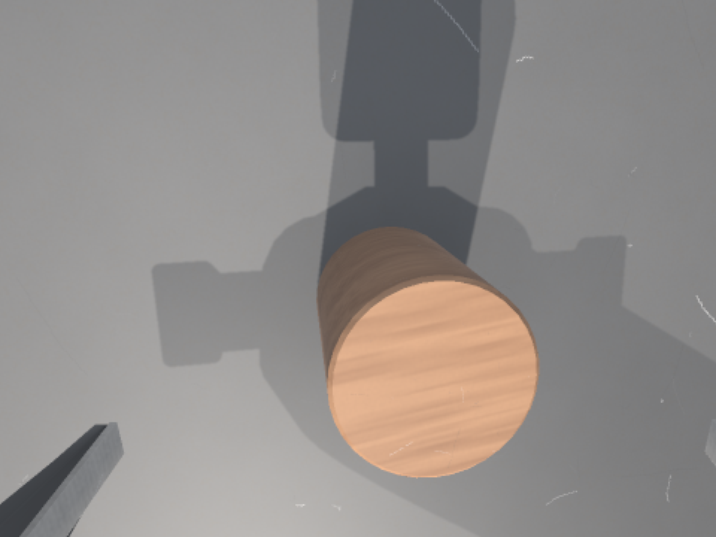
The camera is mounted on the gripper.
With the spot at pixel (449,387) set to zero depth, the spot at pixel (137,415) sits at 6 centimetres.
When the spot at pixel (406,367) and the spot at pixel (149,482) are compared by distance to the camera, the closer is the spot at pixel (406,367).
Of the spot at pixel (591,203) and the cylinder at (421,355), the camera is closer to the cylinder at (421,355).
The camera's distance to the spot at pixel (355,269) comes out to 14 centimetres.
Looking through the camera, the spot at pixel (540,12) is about 16 centimetres away.
